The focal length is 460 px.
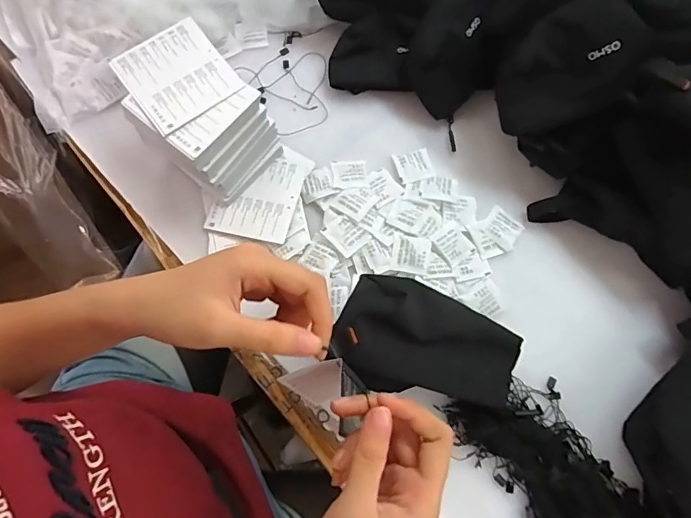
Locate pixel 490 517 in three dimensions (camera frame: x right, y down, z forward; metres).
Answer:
(0.133, 0.237, 0.418)

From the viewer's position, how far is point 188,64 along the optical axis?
1.479ft

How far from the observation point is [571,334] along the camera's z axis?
470mm

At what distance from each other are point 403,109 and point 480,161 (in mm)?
110

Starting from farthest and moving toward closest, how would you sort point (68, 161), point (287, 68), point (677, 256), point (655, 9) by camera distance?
point (68, 161)
point (287, 68)
point (677, 256)
point (655, 9)

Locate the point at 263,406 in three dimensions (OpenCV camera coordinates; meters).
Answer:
(-0.212, 0.381, 1.178)

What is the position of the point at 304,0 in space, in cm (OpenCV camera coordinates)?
(-5.0, -31.5, 55.6)

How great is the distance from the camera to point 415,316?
376mm

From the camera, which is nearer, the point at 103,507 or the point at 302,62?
the point at 103,507

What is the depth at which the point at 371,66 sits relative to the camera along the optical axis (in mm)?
540

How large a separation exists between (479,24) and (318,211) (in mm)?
286

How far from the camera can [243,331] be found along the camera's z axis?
25.0cm

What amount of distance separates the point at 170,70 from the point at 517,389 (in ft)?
1.519

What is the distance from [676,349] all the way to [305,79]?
49.6 centimetres

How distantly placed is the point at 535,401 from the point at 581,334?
3.43 inches

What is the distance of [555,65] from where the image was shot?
432 mm

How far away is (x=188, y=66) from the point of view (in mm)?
449

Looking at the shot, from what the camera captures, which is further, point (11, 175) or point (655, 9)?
point (11, 175)

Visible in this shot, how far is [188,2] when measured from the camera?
53.0cm

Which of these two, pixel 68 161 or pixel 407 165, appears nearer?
pixel 407 165

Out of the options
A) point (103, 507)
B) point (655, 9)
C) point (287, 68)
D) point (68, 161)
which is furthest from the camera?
point (68, 161)

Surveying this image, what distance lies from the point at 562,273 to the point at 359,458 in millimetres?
337

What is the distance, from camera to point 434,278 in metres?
0.470
